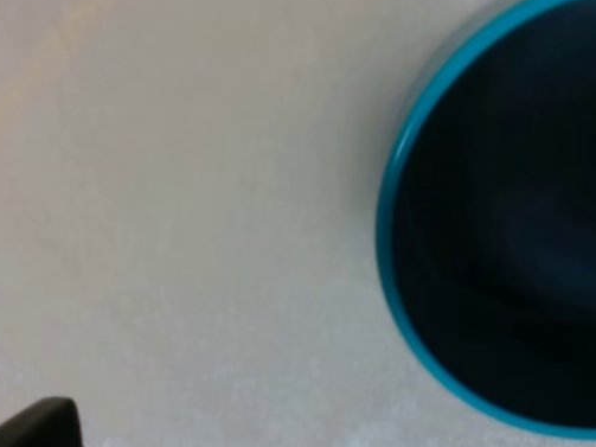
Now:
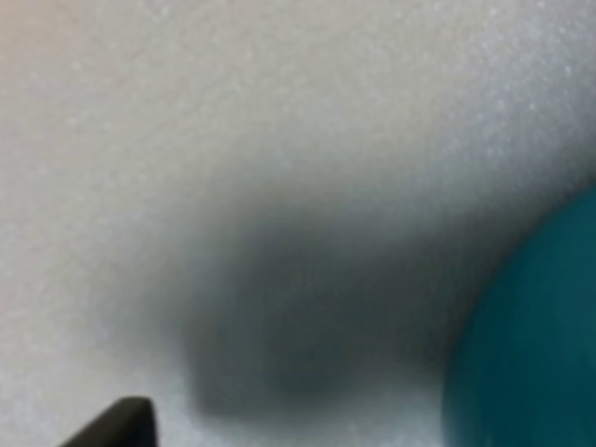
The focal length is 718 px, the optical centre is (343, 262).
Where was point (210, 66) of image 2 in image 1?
[281, 8]
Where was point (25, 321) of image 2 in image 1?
[176, 168]
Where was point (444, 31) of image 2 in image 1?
out of view
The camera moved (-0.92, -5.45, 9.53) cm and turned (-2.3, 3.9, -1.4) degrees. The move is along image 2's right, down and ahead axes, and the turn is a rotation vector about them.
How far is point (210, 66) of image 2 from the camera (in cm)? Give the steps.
In image 1: (281, 8)
Lens distortion: small
With the camera's turn undone = (281, 8) rotated by (2.3, -3.9, 1.4) degrees = (237, -29)
Parallax in y = -29 - 66 = -95 px
Pixels from centre = -29 - 262 = -291 px
Depth = (focal length * move down - pixels from centre * move ahead) / parallax = (718 * (-5.45) - (-291) * 9.53) / (-95) = (-3913.1 - (-2773.23)) / (-95) = -1139.87 / (-95) = 12.0 cm
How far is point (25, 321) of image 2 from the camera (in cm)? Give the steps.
In image 1: (176, 168)
Lens distortion: small
With the camera's turn undone = (176, 168) rotated by (2.3, -3.9, 1.4) degrees = (125, 132)
Parallax in y = 132 - 321 = -189 px
Pixels from centre = 132 - 262 = -130 px
Depth = (focal length * move down - pixels from centre * move ahead) / parallax = (718 * (-5.45) - (-130) * 9.53) / (-189) = (-3913.1 - (-1238.9)) / (-189) = -2674.2 / (-189) = 14.1 cm
